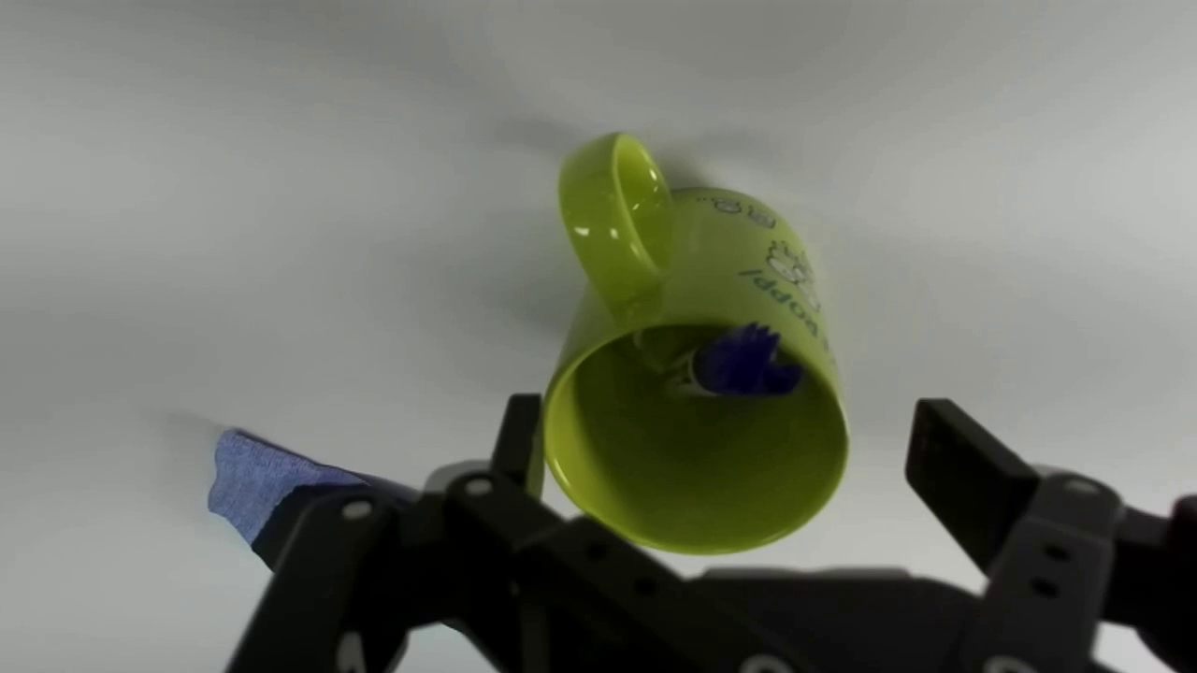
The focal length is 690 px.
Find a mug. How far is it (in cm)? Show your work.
Location: (704, 473)
Endpoints: (683, 553), (713, 189)
Apparent span = sqrt((713 - 683)^2 + (553 - 189)^2) = 365 px
Actual span ≈ 12.4 cm
Distance = focal length * actual span / apparent span = 690 * 12.4 / 365 = 23.4 cm
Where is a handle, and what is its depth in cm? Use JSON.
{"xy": [612, 193], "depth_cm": 17.8}
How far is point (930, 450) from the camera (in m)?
0.150
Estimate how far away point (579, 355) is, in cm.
18.9
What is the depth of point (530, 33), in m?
0.233
